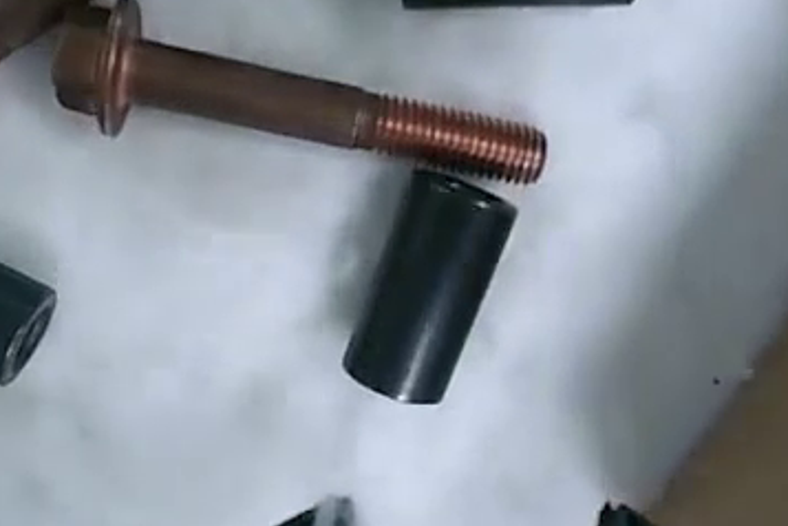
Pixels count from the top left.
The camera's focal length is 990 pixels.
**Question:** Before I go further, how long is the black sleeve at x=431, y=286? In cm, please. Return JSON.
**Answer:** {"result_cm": 3}

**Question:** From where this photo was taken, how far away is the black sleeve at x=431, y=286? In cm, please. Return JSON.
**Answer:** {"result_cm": 15}

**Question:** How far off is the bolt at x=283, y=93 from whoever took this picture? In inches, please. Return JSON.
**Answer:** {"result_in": 6}

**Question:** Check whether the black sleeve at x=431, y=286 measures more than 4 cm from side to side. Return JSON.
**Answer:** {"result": false}

